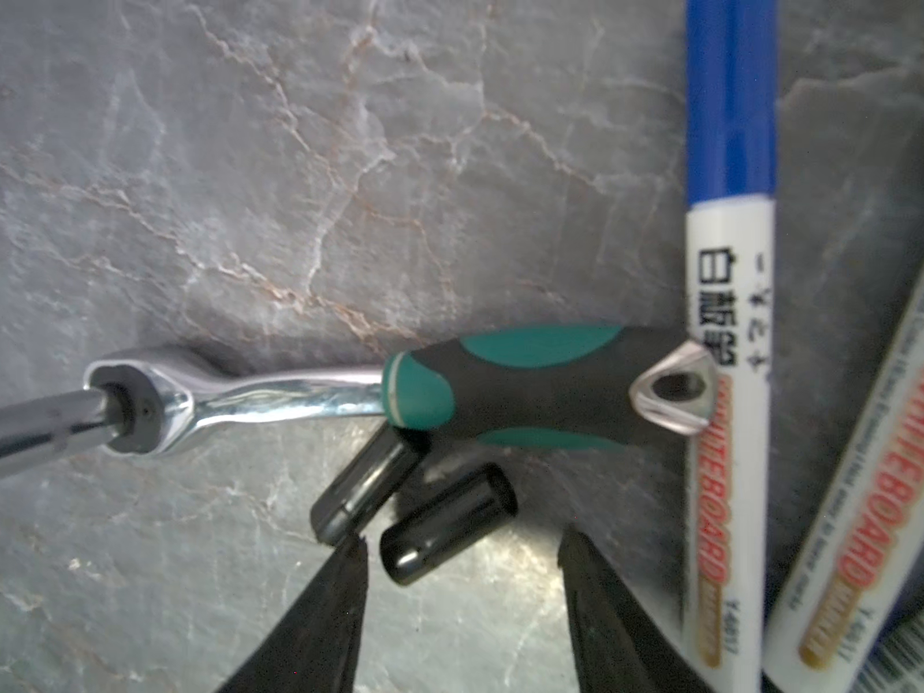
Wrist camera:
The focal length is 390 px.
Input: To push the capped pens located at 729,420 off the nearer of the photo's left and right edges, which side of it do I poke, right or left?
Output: left
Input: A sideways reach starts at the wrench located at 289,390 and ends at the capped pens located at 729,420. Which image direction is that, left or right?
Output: right
